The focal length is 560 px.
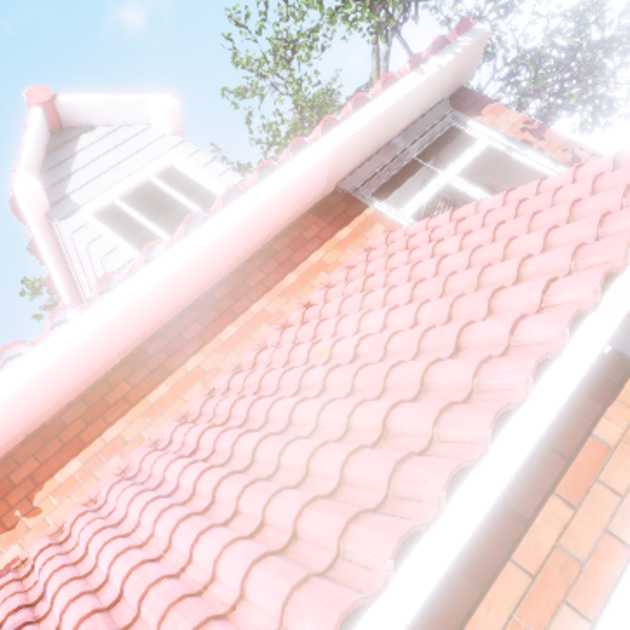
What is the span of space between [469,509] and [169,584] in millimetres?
1419

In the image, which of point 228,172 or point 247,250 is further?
point 228,172

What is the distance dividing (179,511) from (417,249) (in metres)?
2.94

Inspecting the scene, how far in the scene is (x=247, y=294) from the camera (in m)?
5.61

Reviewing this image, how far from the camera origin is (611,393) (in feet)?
9.15

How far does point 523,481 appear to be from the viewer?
2456mm

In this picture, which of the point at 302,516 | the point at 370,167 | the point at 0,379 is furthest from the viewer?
the point at 370,167

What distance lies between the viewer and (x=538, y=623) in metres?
2.10

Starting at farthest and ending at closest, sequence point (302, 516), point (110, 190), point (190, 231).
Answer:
point (110, 190), point (190, 231), point (302, 516)

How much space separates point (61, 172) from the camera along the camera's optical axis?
6376mm

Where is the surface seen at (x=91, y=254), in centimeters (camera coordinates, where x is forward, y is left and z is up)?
(579, 239, 63)

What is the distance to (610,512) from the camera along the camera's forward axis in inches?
95.0

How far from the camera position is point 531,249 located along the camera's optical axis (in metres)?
3.61

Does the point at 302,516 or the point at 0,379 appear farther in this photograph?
the point at 0,379

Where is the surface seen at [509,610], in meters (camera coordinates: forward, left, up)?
(2.12, -0.75, -1.15)

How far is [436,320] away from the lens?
3.49 metres

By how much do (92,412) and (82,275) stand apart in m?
2.34

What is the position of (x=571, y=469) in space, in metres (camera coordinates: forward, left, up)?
(2.52, -1.13, -0.70)

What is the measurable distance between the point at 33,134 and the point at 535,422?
613cm

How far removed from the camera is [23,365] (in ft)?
13.7

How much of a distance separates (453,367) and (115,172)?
16.8ft

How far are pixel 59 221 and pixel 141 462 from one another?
10.3ft
